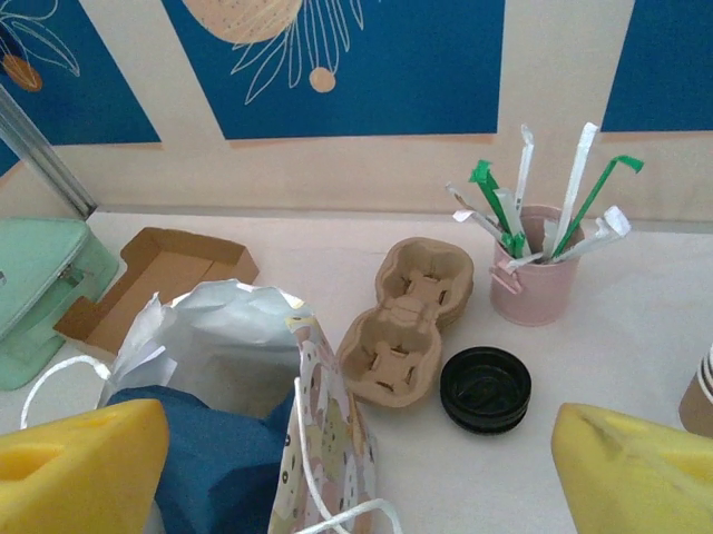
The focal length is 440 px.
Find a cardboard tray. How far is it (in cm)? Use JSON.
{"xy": [169, 261], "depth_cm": 72.3}
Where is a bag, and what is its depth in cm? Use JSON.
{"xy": [231, 344], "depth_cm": 34.8}
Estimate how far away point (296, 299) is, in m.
0.285
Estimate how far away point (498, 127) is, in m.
0.574
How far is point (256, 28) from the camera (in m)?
0.549
